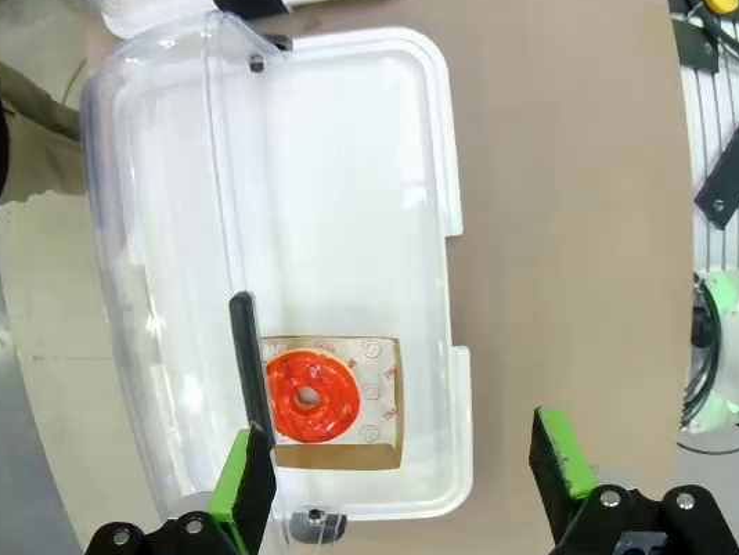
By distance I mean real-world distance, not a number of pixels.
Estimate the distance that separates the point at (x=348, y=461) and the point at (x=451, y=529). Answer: about 15.8 centimeters
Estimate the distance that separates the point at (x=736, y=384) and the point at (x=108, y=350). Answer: about 160.1 centimeters
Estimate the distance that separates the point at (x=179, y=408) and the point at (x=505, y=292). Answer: about 29.9 centimeters
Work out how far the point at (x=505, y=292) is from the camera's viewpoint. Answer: about 45.1 centimeters
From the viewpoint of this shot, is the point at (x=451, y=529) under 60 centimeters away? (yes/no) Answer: yes
